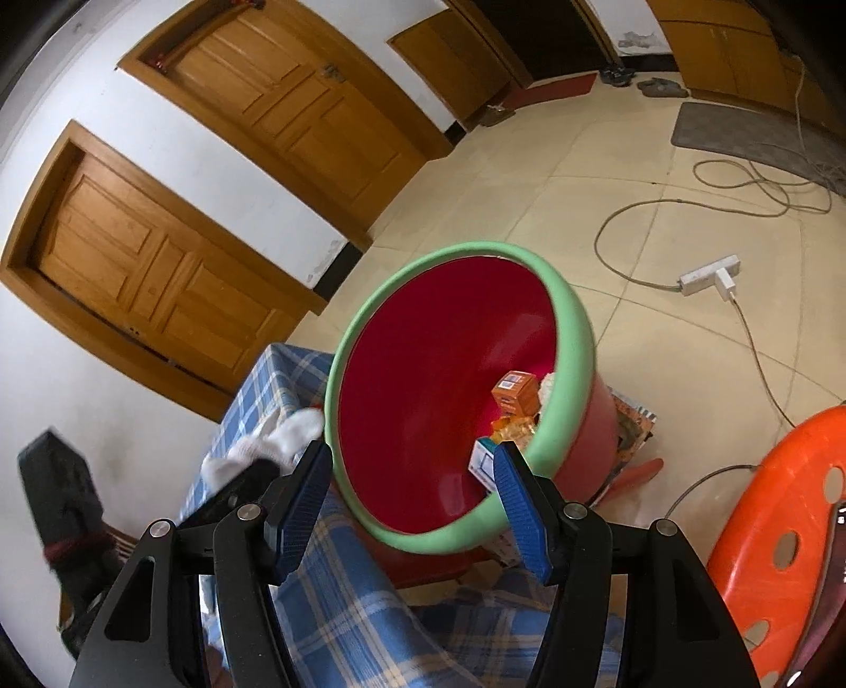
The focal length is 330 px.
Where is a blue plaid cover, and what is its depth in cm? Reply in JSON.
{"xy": [348, 629], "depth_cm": 14.5}
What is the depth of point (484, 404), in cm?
43.6
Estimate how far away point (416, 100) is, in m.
1.606
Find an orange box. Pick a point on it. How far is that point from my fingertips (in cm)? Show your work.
Where the fingertips would meet: pixel (419, 452), depth ≈ 12.9 cm
Orange box: pixel (515, 392), depth ≈ 38.8 cm
Ahead = object depth − fingertip depth = 38.8 − 12.9 = 25.9 cm
Right of the fingertips ≈ 12.1 cm
Down from the fingertips ≈ 0.1 cm
Total distance = √(ahead² + right² + down²) = √(25.9² + 12.1² + 0.1²) = 28.6 cm
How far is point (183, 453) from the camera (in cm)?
162.6
